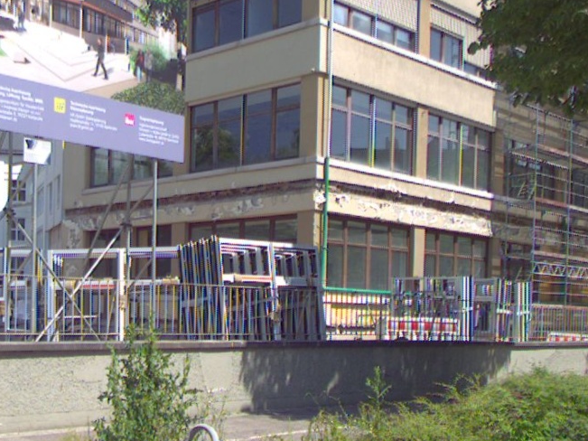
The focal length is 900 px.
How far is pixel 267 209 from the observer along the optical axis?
30.3m

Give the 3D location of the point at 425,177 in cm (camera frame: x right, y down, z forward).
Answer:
(452, -138, 3408)

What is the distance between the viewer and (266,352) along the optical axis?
12.8 m

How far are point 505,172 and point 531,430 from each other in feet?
102

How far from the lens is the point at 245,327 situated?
12.8 metres

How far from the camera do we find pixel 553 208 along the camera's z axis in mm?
41408

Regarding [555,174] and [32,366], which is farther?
[555,174]

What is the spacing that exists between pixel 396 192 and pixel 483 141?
6807 millimetres

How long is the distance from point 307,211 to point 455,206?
28.5ft

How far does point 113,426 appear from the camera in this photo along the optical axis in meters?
6.44

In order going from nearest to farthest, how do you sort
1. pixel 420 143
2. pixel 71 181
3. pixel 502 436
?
pixel 502 436, pixel 420 143, pixel 71 181

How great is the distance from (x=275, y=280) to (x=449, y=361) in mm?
3821

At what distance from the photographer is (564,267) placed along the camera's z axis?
141ft

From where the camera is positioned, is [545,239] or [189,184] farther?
[545,239]

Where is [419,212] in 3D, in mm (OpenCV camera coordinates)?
(4306, -181, 33840)

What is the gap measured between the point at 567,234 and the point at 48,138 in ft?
116

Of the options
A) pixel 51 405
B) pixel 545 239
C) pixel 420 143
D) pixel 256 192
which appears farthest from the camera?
pixel 545 239

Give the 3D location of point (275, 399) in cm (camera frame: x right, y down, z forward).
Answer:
(-27, 249, 1301)

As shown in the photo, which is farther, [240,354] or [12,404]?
[240,354]

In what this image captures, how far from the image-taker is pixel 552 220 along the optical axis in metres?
42.3

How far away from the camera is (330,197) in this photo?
29.6 m

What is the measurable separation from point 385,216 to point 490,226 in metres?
7.31

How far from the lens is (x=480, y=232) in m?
37.6
